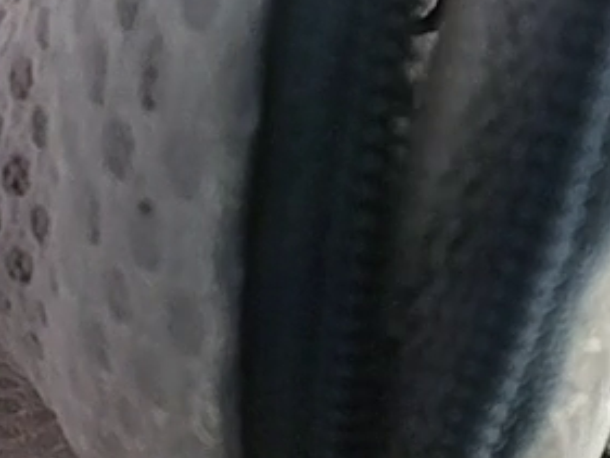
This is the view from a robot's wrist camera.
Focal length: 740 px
### Please report the distance between the lens and the spot at (459,448).
Options: 1.4 cm | 2.9 cm | 6.1 cm
6.1 cm

### Please report the distance between the lens and the spot at (194,337).
Options: 3.3 cm | 0.8 cm | 1.6 cm | 6.7 cm
6.7 cm

### Please report the distance between the lens and the spot at (287,404).
Options: 6.7 cm | 25.8 cm | 16.4 cm | 10.5 cm
6.7 cm

### Please report the distance between the lens and the spot at (318,456).
Options: 6.6 cm | 59.0 cm | 13.7 cm | 28.5 cm
6.6 cm

### Please report the distance between the lens and the spot at (183,3).
Options: 12.9 cm | 2.9 cm | 6.1 cm | 27.2 cm
6.1 cm

### Please report the distance between the lens and the spot at (400,328).
Options: 6.4 cm | 12.8 cm
6.4 cm

### Guess how far the spot at (196,161) is from the lens.
Options: 6.4 cm | 3.3 cm | 1.7 cm
6.4 cm

